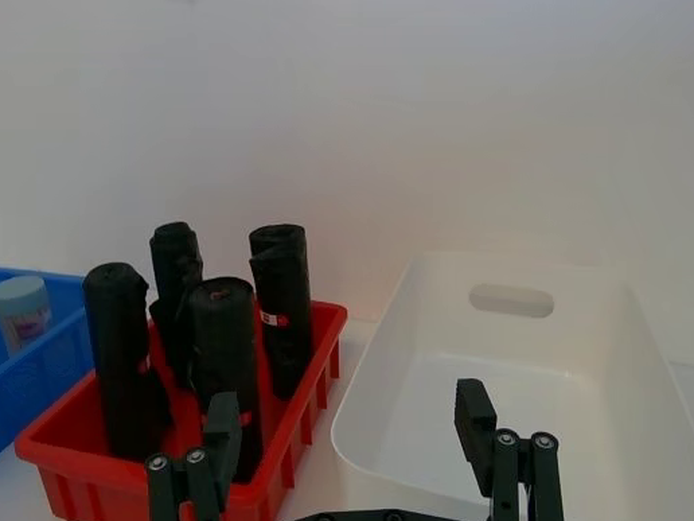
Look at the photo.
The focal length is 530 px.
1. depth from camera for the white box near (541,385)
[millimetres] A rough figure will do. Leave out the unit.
505
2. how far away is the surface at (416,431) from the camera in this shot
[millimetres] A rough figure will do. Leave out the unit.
462
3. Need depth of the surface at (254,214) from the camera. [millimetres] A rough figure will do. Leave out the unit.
614
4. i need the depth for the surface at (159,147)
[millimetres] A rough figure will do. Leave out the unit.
610
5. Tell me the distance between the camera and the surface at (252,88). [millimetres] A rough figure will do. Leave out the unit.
551
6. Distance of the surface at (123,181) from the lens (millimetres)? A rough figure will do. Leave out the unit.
642
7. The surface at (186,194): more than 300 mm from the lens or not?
Yes
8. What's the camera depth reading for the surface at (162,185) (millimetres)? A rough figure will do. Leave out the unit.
630
